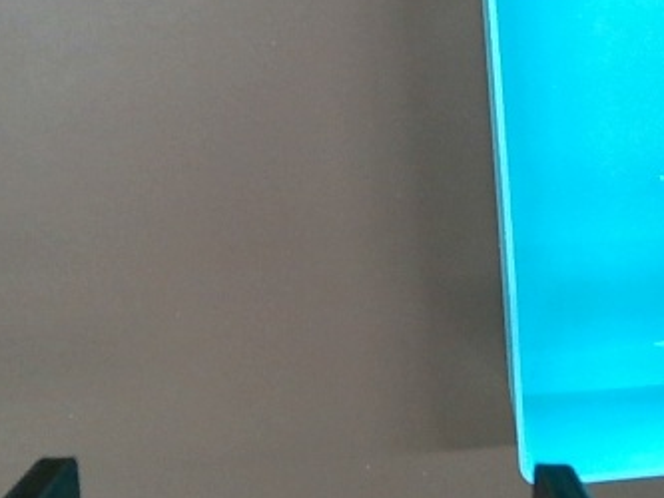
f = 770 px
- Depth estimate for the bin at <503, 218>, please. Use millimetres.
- 433 millimeters
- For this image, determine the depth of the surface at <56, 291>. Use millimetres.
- 567 millimeters
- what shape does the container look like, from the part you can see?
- rectangular, with a slightly rounded corner
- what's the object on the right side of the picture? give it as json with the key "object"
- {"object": "bright blue bin or tray"}
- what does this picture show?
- a bright blue bin or tray sits partly in view on the right of a plain brownish-grey surface, with two dark gripper tips poking in at the bottom edge.
